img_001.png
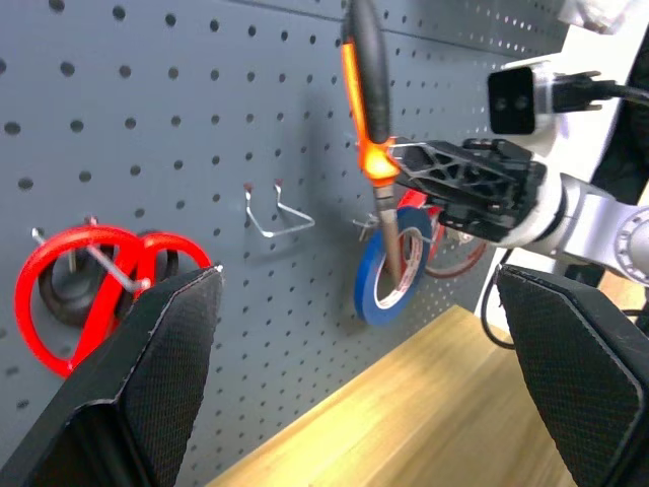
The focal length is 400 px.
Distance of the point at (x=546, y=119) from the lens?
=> 24.5 cm
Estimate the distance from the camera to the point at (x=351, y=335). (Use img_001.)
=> 47.1 cm
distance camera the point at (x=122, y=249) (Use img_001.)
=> 19.9 cm
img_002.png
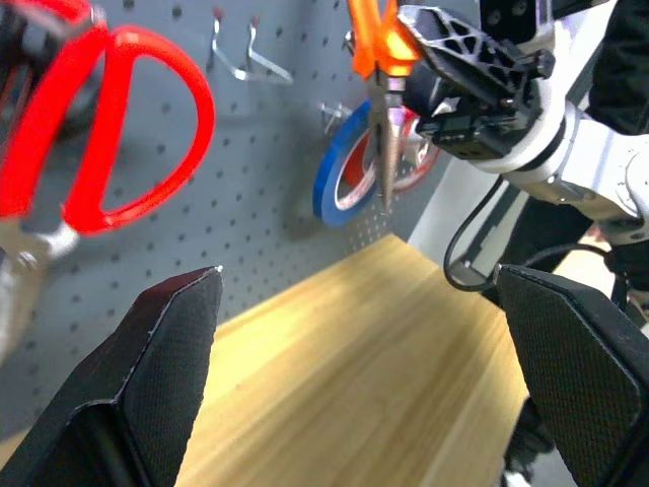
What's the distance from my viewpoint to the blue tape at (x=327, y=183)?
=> 33.3 cm
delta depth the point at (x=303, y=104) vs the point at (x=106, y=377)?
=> 25.6 cm
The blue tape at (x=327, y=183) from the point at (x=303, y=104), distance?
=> 6.5 cm
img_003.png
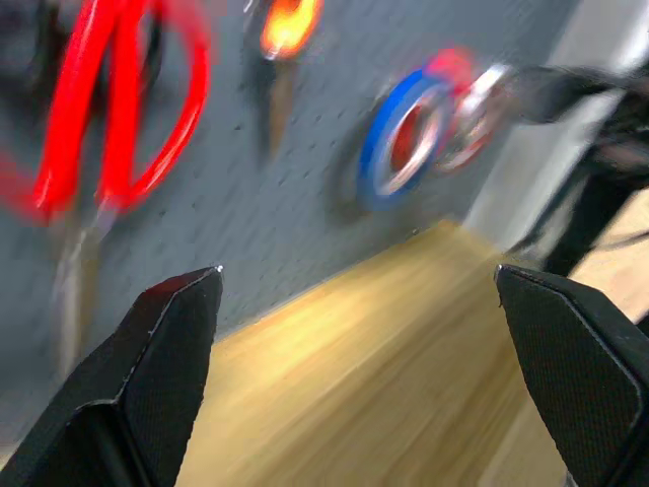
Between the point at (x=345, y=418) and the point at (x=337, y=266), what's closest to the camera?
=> The point at (x=345, y=418)
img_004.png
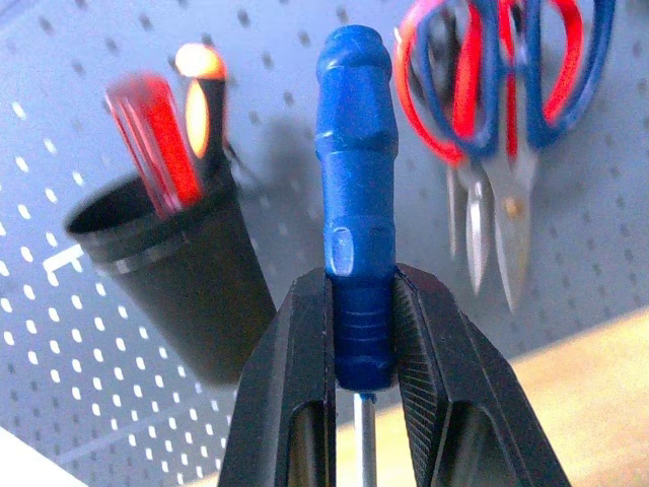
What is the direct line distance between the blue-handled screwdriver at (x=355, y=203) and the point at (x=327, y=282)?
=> 1.9 cm
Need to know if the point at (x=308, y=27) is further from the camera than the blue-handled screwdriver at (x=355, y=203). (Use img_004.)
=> Yes
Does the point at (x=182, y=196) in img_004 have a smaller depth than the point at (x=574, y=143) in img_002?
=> Yes
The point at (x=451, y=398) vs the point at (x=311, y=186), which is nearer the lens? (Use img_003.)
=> The point at (x=311, y=186)
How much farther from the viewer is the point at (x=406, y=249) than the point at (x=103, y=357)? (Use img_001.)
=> 33.7 cm
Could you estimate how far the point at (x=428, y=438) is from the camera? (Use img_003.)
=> 34.5 cm
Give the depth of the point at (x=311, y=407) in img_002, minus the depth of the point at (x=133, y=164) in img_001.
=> 15.1 cm
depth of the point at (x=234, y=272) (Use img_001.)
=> 30.2 cm
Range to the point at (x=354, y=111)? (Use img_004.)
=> 9.2 cm
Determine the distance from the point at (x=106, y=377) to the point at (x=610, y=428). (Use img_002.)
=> 8.0 cm
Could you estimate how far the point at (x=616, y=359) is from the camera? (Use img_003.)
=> 6.3 cm
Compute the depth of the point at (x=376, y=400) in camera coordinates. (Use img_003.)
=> 36.3 cm
